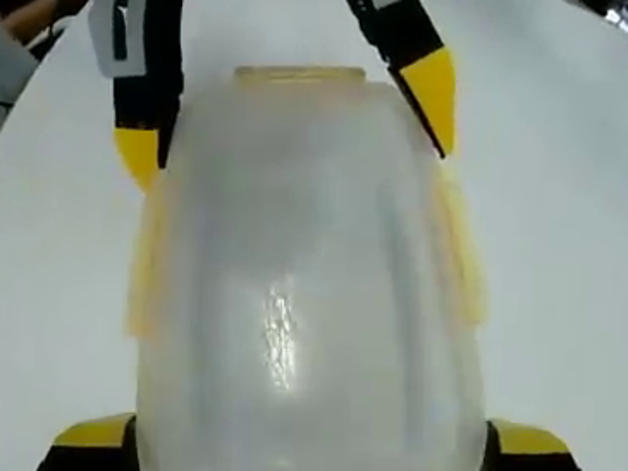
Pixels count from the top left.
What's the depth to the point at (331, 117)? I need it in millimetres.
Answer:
Approximately 162 millimetres.
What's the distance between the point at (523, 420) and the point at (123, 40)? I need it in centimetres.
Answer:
Approximately 26.9 centimetres.
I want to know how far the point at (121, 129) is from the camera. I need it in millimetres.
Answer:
Approximately 140 millimetres.
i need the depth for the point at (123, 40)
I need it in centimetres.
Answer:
Approximately 11.7 centimetres.
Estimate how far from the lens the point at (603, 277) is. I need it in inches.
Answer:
Approximately 8.0 inches.
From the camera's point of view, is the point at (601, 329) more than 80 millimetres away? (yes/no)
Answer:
Yes.
